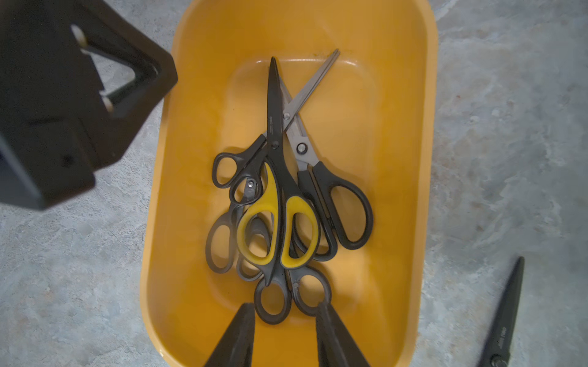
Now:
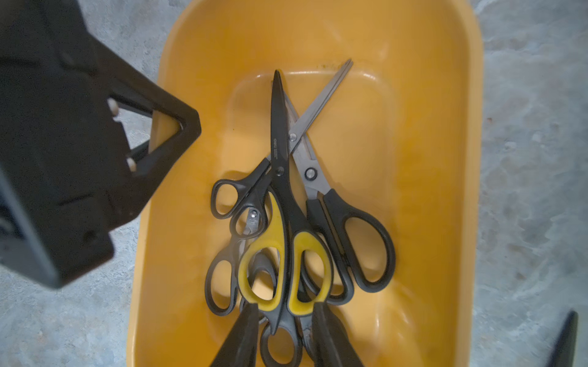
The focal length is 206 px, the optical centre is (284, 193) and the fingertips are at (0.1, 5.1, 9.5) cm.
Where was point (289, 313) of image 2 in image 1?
[281, 268]
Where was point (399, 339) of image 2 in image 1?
[374, 290]
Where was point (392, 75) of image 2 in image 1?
[371, 64]
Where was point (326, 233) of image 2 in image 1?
[315, 200]
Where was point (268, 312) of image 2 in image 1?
[263, 266]
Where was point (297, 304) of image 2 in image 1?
[288, 259]
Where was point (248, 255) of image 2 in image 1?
[246, 218]
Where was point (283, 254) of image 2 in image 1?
[276, 217]
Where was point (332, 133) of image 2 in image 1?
[321, 115]
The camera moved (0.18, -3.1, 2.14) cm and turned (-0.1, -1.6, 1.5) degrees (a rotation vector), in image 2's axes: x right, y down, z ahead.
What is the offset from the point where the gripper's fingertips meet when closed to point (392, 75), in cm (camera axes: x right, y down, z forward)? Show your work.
Same point in image 1: (371, 64)
Lens distortion: small, but non-square pixels can throw off triangulation
Estimated depth: about 14.5 cm
Right of the camera: about 7.6 cm
Down from the camera: about -7.8 cm
Offset = (right, down, depth) - fingertips = (7.6, -7.8, 14.5) - (0.1, 5.1, 9.5) = (7.5, -12.9, 5.0) cm
If I closed now, would that point be between the fingertips? no
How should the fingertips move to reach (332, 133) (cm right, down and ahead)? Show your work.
Same point in image 1: (321, 115)
Lens distortion: small, but non-square pixels can throw off triangulation
Estimated depth: about 16.3 cm
Right of the camera: about 3.7 cm
Down from the camera: about -4.4 cm
Offset = (right, down, depth) - fingertips = (3.7, -4.4, 16.3) - (0.1, 5.1, 9.5) = (3.6, -9.5, 6.8) cm
If I closed now, would that point be between the fingertips? no
